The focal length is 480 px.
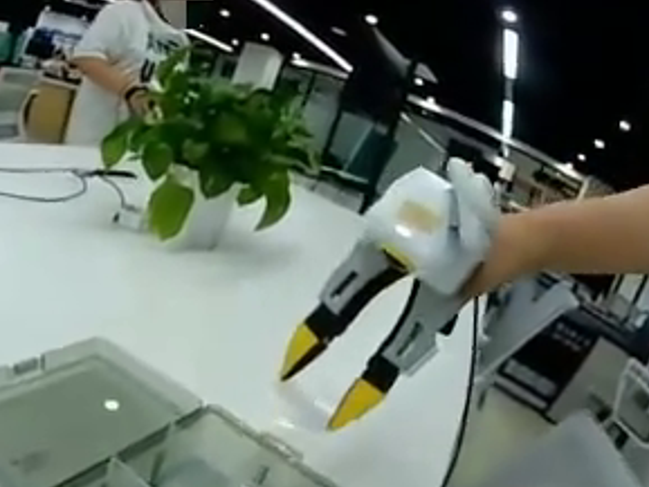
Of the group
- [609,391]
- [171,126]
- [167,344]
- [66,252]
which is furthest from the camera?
[609,391]

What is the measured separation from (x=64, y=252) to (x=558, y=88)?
215.73 inches

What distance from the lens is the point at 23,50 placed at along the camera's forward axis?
3090 millimetres

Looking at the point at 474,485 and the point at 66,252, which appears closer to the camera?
the point at 474,485

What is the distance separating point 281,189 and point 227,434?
0.483 metres

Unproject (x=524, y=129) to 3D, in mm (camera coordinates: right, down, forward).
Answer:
(2672, -1542, 5734)

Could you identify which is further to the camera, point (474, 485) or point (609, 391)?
point (609, 391)

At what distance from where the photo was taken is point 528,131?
573.1 centimetres

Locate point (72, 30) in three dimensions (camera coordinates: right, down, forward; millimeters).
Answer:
(-2810, -2697, 4693)

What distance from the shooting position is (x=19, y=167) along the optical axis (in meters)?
0.830

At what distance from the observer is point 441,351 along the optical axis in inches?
30.44

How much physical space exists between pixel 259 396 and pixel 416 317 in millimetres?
189

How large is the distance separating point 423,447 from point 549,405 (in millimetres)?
2733

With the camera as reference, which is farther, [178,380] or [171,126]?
[171,126]

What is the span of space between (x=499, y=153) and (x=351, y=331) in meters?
5.606

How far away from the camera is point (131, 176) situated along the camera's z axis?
106.5cm

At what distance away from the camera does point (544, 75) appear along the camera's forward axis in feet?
15.195

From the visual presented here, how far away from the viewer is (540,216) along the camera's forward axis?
0.348 metres

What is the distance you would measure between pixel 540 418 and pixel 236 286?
276.2cm

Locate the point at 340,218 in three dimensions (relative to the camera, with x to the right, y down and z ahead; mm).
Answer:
(55, -85, 1616)

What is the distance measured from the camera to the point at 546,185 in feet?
18.251

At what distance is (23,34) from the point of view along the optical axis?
3025 mm

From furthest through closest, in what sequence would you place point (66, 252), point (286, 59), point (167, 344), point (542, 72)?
1. point (286, 59)
2. point (542, 72)
3. point (66, 252)
4. point (167, 344)
